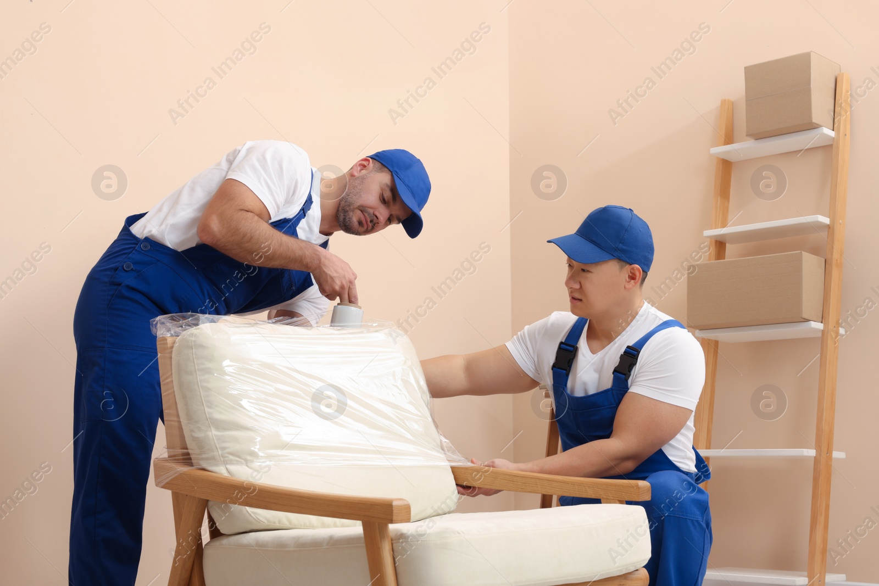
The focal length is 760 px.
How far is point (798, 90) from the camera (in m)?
2.344
